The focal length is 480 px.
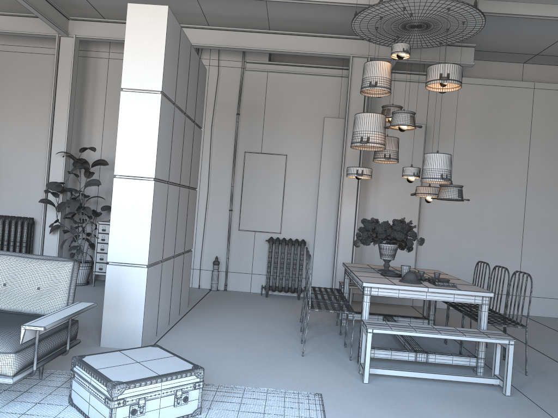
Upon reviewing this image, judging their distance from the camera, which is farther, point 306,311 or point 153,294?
point 306,311

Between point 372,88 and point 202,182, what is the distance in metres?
3.81

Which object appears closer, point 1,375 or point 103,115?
point 1,375

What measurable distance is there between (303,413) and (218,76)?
242 inches

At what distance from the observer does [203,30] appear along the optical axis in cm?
753

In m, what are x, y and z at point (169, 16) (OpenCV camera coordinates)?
(-1.04, -1.84, 4.60)

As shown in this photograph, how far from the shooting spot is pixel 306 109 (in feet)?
26.6

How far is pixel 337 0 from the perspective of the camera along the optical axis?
628 centimetres

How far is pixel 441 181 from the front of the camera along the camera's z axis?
490cm

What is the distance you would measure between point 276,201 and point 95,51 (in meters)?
3.99

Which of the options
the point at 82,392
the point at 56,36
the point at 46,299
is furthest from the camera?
the point at 56,36

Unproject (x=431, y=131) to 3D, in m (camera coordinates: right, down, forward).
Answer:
(2.54, -1.29, 8.06)

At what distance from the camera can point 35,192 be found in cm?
824

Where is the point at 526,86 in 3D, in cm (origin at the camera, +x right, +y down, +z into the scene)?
(411, -203, 802)

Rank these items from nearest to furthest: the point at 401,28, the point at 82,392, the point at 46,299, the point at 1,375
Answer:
the point at 1,375
the point at 82,392
the point at 46,299
the point at 401,28

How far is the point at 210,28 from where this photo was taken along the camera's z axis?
24.5 feet

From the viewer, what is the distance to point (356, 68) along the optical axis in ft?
24.5

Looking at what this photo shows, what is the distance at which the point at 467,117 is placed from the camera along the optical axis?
26.4 feet

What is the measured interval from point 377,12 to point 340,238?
3399 millimetres

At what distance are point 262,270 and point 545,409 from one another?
4942 millimetres

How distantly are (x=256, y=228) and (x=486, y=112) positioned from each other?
4.28 metres

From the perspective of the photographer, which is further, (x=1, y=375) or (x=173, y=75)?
(x=173, y=75)

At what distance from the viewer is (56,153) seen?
7.58 meters
